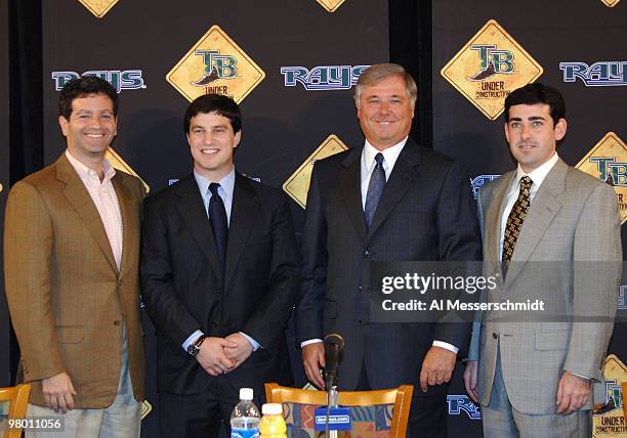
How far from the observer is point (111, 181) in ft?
11.4

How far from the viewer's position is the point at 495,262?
128 inches

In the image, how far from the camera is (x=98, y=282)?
3270 millimetres

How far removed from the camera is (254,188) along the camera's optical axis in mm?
3562

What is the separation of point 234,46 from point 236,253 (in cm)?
124

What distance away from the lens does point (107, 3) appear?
4.18m

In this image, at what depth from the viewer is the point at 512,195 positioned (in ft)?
10.9

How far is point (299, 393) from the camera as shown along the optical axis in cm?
254

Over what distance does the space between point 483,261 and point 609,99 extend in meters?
1.33

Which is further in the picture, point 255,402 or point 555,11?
point 555,11

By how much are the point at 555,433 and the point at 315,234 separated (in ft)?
3.85

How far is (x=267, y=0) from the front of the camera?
13.7 ft

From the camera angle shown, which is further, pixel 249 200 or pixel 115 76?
pixel 115 76

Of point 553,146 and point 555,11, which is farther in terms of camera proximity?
point 555,11

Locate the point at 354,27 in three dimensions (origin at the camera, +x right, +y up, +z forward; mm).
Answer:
(201, 932, 4152)

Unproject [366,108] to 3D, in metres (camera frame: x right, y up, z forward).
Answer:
(0.21, 0.44, 3.44)

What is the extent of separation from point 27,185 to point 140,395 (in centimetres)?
93

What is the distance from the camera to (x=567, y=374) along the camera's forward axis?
303 cm

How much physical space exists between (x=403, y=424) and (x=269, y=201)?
4.39 feet

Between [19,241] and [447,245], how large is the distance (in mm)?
1602

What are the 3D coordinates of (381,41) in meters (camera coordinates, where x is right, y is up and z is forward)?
(0.33, 0.86, 4.13)
